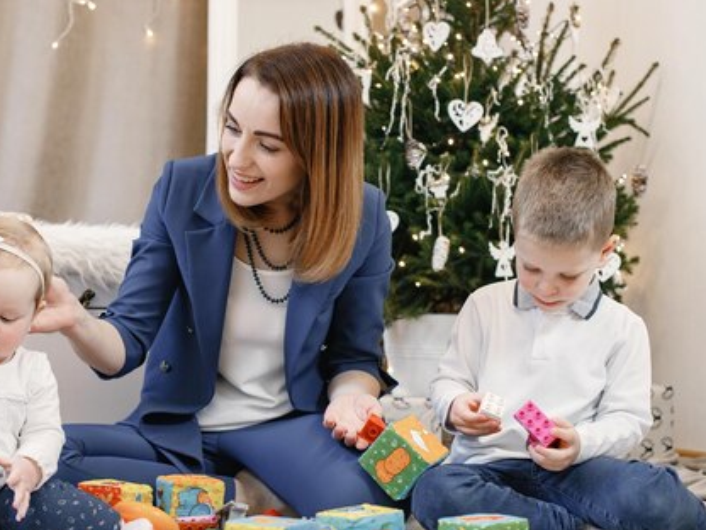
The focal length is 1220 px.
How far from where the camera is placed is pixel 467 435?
6.46 ft

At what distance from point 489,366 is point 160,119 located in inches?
75.8

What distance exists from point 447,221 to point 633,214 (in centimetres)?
55

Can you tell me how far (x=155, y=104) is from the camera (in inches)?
144

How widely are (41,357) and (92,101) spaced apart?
191 centimetres

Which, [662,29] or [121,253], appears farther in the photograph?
[662,29]

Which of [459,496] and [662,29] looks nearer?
[459,496]

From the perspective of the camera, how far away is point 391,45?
3206 mm

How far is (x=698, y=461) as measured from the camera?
10.3 feet

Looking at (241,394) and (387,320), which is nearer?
(241,394)

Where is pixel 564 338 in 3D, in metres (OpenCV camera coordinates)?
(0.34, 0.12, 2.00)

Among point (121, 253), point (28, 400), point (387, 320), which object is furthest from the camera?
point (387, 320)

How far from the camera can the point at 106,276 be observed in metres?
2.62

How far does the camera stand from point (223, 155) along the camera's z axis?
204cm

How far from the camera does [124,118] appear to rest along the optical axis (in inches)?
142

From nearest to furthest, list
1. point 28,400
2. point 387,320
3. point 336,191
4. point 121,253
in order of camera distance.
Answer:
point 28,400
point 336,191
point 121,253
point 387,320

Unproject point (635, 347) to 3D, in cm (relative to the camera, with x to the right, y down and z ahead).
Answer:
(46, 13, 200)

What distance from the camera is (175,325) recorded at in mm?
2146

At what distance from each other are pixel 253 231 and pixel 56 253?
0.56m

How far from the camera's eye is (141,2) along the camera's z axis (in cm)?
364

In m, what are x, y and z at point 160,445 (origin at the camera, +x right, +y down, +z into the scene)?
(-0.33, 0.31, 2.08)

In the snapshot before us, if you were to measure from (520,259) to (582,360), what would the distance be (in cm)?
19

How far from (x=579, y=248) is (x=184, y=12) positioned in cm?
211
